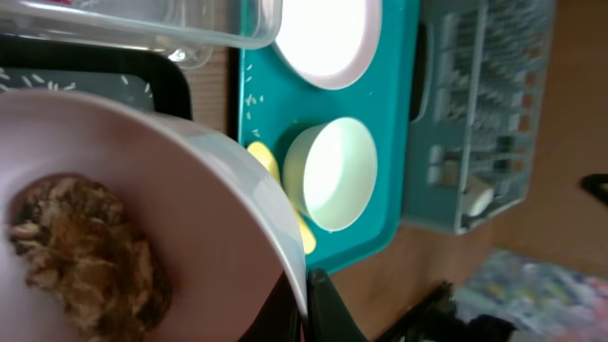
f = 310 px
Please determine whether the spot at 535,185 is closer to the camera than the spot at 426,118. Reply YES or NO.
NO
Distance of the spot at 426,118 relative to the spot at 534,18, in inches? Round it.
19 inches
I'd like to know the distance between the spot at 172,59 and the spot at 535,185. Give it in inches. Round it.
42 inches
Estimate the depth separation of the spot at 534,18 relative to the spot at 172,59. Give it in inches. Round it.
18 inches
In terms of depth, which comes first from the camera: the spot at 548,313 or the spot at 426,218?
The spot at 426,218
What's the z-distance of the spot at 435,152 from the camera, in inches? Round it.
18 inches
